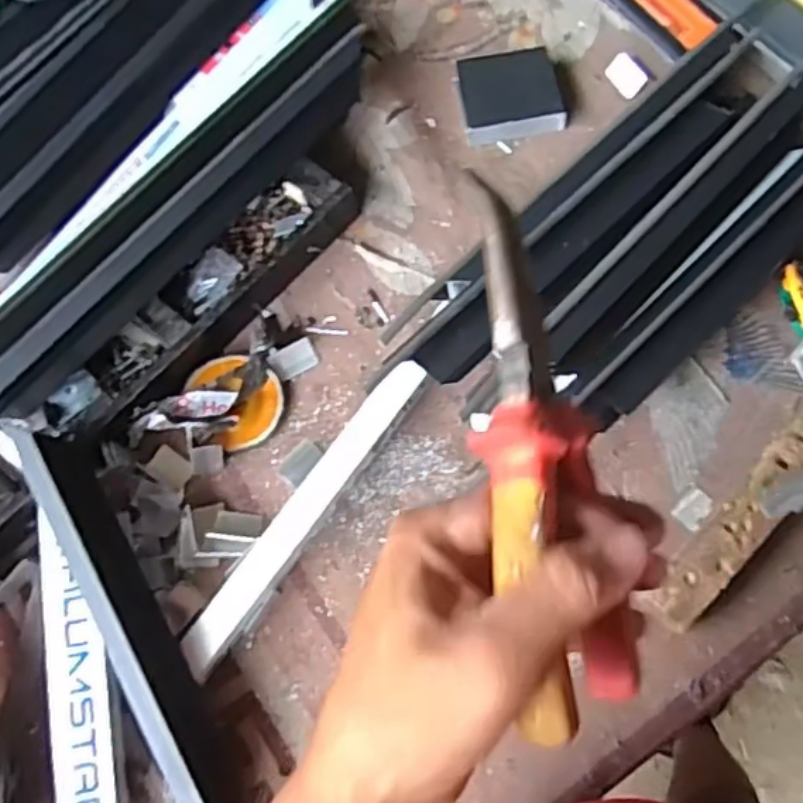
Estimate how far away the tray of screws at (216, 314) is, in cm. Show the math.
Endpoints: (74, 432), (339, 179)
Physical size ~ 31.0 cm
Size in the image = sqrt((339 - 74)**2 + (432 - 179)**2) = 366 px
Focal length ~ 800 px
Depth = focal length * physical size / size in the image = 800 * 31.0 / 366 = 67.8 cm
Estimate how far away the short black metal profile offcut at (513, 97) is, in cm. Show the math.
Endpoints: (460, 106), (562, 86)
Physical size ~ 9.6 cm
Size in the image = sqrt((562 - 460)**2 + (106 - 86)**2) = 104 px
Depth = focal length * physical size / size in the image = 800 * 9.6 / 104 = 73.8 cm
